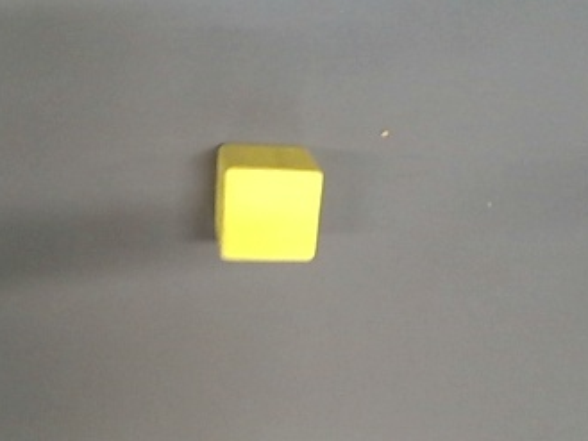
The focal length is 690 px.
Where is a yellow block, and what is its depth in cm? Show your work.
Pixel: (270, 184)
Edge pixels: (269, 145), (269, 259)
Span in pixels = 259 - 145 = 114 px
Actual span ≈ 6.3 cm
Distance = focal length * actual span / span in pixels = 690 * 6.3 / 114 = 38.1 cm
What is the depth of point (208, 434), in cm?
46.2
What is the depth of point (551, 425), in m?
0.496
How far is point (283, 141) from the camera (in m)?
0.387
